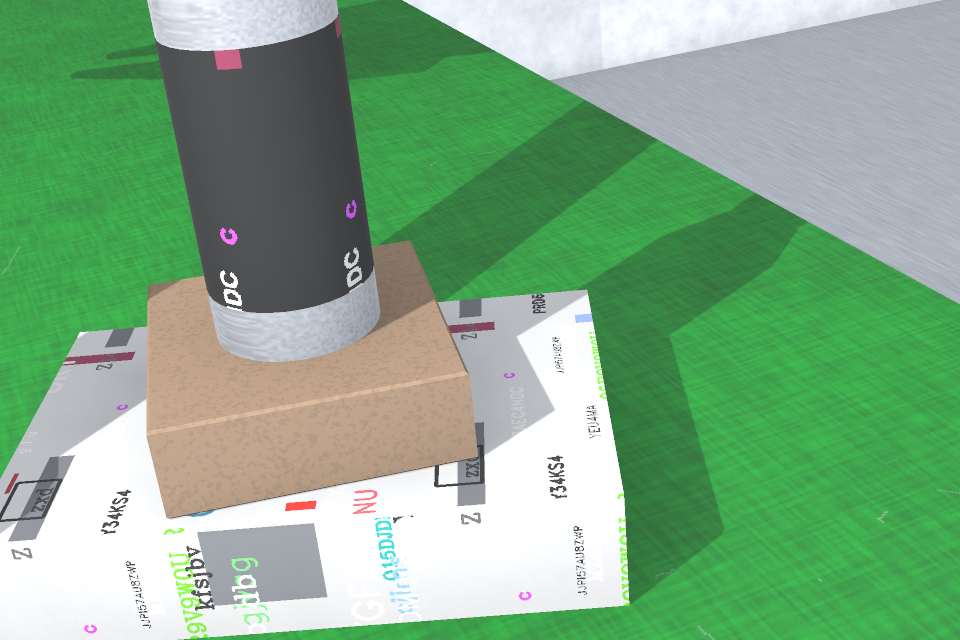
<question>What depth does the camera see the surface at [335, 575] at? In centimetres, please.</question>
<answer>34.7 cm</answer>
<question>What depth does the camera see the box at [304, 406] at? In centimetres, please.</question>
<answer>33.8 cm</answer>
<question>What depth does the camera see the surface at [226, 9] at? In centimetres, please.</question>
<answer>31.3 cm</answer>
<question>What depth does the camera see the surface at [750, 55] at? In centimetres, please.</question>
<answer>329.4 cm</answer>
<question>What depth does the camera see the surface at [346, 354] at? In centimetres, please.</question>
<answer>35.8 cm</answer>
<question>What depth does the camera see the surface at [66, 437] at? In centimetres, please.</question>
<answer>38.5 cm</answer>
